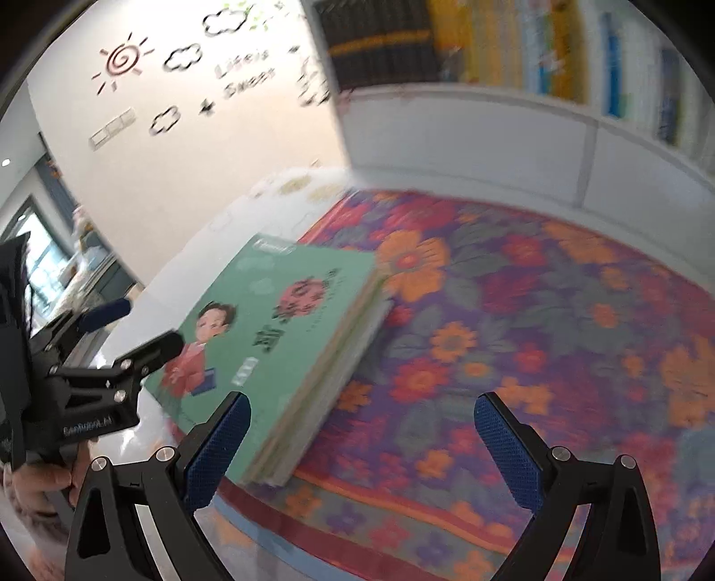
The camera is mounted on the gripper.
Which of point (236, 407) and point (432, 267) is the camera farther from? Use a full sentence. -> Out of point (236, 407) and point (432, 267), the one further from the camera is point (432, 267).
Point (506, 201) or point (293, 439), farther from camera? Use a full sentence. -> Depth comparison of point (506, 201) and point (293, 439): the farther is point (506, 201).
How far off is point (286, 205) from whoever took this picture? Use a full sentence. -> The distance between the camera and point (286, 205) comes out to 53.4 cm.
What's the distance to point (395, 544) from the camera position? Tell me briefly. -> The depth at point (395, 544) is 15.8 cm.
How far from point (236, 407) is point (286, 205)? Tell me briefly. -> Point (286, 205) and point (236, 407) are 52.7 cm apart.
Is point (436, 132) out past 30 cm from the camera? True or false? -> True
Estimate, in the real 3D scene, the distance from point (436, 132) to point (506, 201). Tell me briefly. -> The 3D distance between point (436, 132) and point (506, 201) comes to 18.0 cm.
